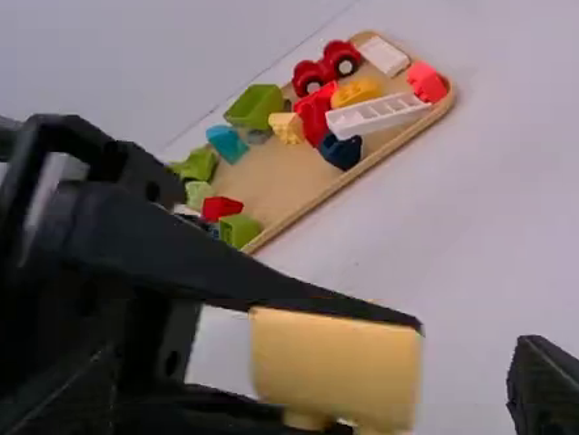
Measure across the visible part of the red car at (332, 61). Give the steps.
Real size ≈ 9.3 cm
Edge pixels: (292, 82), (356, 50)
Size in pixels = √((356 − 292)² + (82 − 50)²) = 72 px
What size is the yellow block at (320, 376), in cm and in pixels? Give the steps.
Real size ≈ 3.3 cm
Edge pixels: (252, 367), (418, 390)
Size in pixels = √((418 − 252)² + (390 − 367)²) = 168 px
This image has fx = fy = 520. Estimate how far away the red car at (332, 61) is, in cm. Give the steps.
Distance from the camera = focal length × real size ÷ size in pixels = 520 × 9.3 ÷ 72 = 67.2 cm
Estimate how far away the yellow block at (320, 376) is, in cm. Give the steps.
Distance from the camera = focal length × real size ÷ size in pixels = 520 × 3.3 ÷ 168 = 10.2 cm
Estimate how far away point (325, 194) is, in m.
0.507
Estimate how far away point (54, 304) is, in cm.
11.2
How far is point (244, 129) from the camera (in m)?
0.667
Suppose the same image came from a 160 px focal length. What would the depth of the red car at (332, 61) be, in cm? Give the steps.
Distance from the camera = focal length × real size ÷ size in pixels = 160 × 9.3 ÷ 72 = 20.7 cm
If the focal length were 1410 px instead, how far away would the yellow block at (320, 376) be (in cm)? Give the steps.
Distance from the camera = focal length × real size ÷ size in pixels = 1410 × 3.3 ÷ 168 = 27.7 cm
